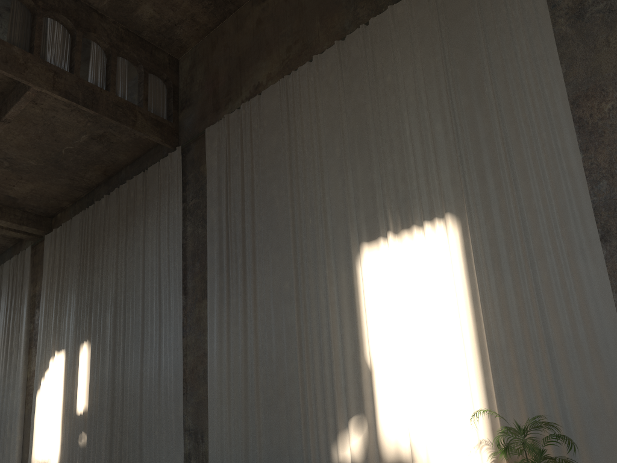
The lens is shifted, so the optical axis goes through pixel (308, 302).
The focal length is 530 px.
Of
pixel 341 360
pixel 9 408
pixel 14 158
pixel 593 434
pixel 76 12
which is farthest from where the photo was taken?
pixel 9 408

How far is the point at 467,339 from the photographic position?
7542 millimetres

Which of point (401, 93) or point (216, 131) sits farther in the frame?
point (216, 131)

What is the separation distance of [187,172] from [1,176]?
6.36 m

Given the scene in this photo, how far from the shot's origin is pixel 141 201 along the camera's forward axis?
46.8 ft

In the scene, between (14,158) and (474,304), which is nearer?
(474,304)

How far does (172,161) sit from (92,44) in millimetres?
3249

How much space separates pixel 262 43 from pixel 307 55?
5.54 ft

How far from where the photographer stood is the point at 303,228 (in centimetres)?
1012

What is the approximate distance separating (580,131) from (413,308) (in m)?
3.35

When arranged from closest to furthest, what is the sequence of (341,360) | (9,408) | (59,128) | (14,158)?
1. (341,360)
2. (59,128)
3. (14,158)
4. (9,408)

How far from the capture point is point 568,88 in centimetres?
737

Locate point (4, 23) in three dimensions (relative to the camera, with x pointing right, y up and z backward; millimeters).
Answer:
(-8893, 8167, -15491)

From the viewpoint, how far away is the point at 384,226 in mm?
8897

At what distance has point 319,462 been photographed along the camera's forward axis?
8.95m

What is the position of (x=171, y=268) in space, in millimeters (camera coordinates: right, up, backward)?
(-3310, 834, -12786)

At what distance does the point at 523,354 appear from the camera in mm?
7031

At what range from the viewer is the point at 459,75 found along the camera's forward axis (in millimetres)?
8375

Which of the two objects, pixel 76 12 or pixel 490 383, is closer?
pixel 490 383

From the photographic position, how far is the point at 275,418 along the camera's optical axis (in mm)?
9790

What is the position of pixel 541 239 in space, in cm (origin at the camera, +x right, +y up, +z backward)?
(313, 86, -711)

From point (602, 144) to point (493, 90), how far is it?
71.2 inches

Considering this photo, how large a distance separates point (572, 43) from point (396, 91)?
9.04 feet
